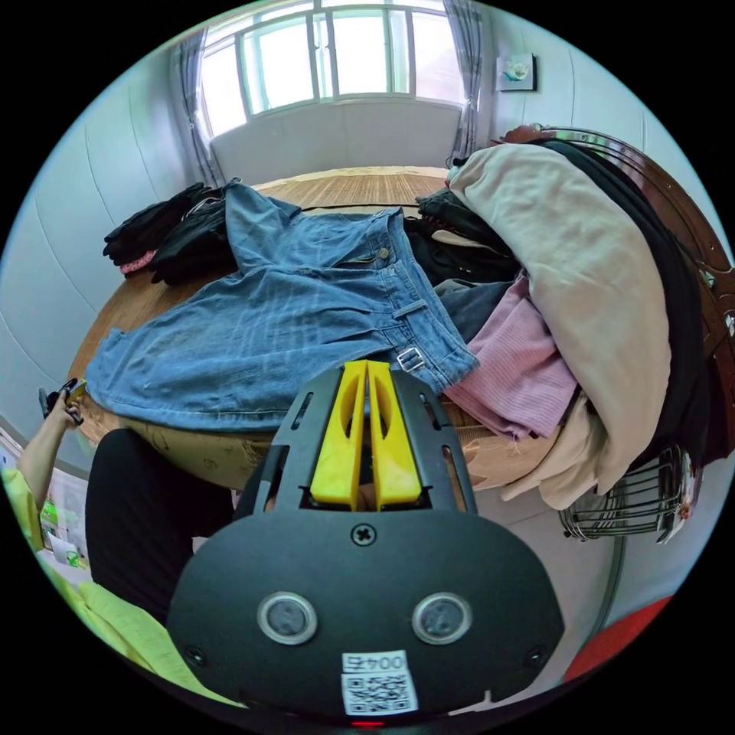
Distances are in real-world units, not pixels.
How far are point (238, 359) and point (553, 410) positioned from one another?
473 mm

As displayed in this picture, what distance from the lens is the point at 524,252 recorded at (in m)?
0.277

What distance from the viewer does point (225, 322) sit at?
39.3cm

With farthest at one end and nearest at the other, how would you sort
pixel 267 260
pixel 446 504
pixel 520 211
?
1. pixel 267 260
2. pixel 520 211
3. pixel 446 504

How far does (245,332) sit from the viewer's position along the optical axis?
37.1 centimetres

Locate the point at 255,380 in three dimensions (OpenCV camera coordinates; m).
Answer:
(-0.172, 0.007, 0.297)

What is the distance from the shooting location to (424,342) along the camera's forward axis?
0.314 meters

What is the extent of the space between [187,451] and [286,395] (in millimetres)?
252

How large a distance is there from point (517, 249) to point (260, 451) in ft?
1.794

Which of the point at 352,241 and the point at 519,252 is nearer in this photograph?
the point at 519,252

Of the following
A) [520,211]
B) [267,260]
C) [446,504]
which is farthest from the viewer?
[267,260]

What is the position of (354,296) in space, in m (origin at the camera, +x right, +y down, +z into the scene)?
(-0.029, -0.148, 0.388)

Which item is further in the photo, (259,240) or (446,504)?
(259,240)

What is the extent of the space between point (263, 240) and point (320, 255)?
0.609ft

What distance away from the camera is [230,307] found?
0.416 metres

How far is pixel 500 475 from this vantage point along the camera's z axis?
330 mm

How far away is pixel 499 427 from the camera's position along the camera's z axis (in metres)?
0.256

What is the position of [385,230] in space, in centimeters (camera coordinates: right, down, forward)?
(3.7, -33.7, 43.4)

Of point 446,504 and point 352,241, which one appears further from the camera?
point 352,241

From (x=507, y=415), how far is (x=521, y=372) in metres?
0.075

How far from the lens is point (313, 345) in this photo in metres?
0.336

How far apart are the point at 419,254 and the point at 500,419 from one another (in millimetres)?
396

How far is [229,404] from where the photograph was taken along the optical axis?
0.960 feet
